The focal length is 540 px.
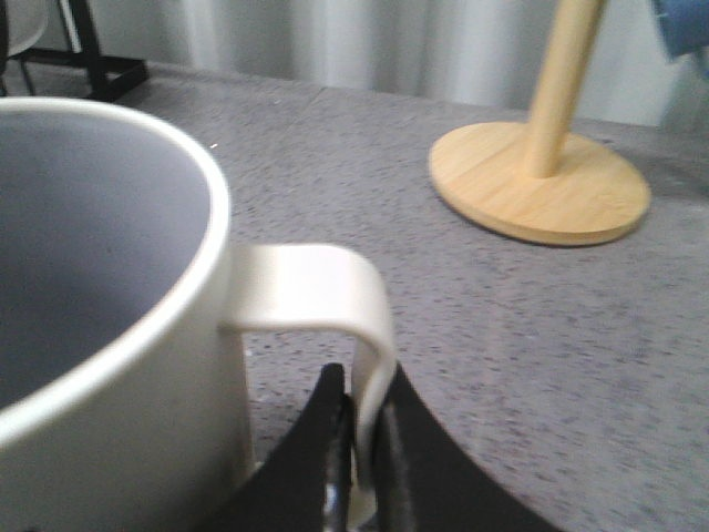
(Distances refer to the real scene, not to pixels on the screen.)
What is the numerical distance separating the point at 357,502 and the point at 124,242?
0.223ft

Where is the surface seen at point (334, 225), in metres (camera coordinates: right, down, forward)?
(-0.009, -0.015, 0.297)

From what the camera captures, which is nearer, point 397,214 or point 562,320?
point 562,320

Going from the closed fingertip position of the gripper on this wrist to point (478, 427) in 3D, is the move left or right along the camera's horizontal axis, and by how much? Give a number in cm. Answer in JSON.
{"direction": "right", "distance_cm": 4.3}

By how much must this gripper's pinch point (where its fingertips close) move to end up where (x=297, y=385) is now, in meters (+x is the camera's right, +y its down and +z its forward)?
(-0.024, 0.019, 0.092)

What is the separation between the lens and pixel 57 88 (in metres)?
0.430

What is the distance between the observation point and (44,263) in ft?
0.376

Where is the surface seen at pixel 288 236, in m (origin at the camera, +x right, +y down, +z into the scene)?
(-0.033, -0.009, 0.288)

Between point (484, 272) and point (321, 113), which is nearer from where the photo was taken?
point (484, 272)

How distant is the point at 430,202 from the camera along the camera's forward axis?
1.057 ft

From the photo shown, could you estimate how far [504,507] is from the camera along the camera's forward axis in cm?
6.5

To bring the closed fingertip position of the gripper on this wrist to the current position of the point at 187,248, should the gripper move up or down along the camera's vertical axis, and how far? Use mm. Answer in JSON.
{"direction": "up", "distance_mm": 33}

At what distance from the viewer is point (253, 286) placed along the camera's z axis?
0.085 m

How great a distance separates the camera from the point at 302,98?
17.52 inches

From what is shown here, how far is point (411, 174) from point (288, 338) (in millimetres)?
161

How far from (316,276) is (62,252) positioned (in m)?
0.060

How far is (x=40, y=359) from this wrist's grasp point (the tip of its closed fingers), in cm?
7.6

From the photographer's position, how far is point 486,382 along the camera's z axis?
213 mm

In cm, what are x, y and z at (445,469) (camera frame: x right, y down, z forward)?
(1.3, 2.9, 7.4)

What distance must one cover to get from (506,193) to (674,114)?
24.6 centimetres

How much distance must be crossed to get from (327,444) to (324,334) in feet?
0.494

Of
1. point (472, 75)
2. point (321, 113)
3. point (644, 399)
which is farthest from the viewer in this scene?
point (472, 75)

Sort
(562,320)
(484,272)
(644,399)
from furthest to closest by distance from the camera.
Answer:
1. (484,272)
2. (562,320)
3. (644,399)

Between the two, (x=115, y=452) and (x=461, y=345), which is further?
(x=461, y=345)

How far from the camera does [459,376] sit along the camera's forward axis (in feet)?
0.707

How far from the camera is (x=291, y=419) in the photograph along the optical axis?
0.196 m

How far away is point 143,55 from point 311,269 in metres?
0.515
